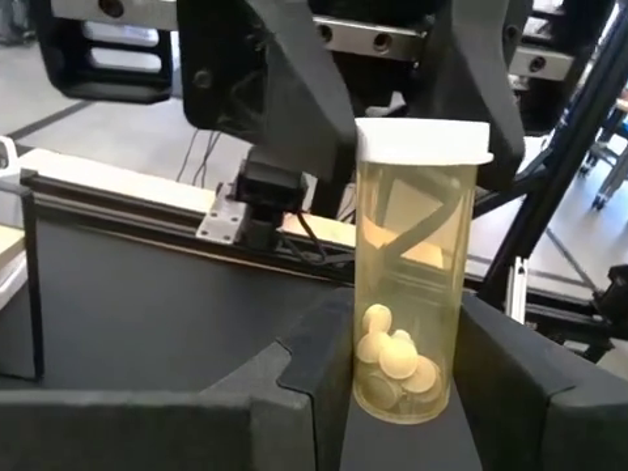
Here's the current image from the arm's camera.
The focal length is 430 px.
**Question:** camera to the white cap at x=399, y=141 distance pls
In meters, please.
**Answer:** About 0.08 m

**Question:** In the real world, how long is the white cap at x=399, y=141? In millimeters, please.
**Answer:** About 25 mm

